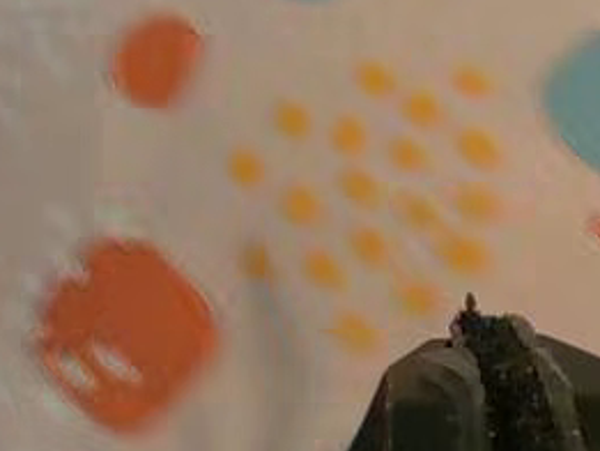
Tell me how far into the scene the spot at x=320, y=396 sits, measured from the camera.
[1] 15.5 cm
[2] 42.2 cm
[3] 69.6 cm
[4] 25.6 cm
1

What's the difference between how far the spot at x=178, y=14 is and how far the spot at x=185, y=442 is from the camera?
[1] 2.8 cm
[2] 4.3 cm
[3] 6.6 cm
1

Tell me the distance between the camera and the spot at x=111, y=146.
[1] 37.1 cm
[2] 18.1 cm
2

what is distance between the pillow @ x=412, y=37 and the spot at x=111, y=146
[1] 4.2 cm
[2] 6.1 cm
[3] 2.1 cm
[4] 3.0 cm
2

